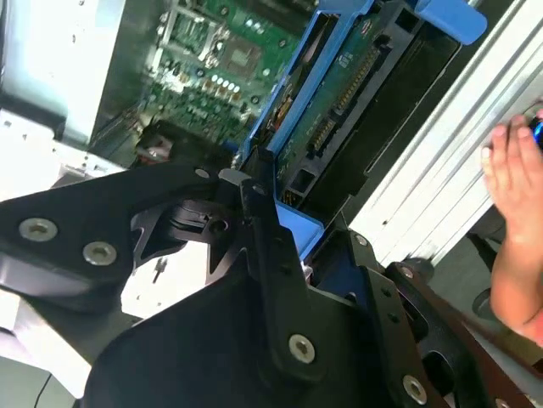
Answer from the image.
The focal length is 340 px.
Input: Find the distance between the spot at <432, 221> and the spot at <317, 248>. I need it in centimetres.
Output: 48.5 cm or so.
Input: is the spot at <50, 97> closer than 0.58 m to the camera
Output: yes
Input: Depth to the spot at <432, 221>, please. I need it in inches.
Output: 21.8 in, roughly.
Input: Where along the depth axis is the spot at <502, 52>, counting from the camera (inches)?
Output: Maybe 16.8 in.
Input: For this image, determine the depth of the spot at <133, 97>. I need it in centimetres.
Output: Maybe 39.3 cm.
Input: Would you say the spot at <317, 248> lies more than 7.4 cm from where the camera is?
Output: yes
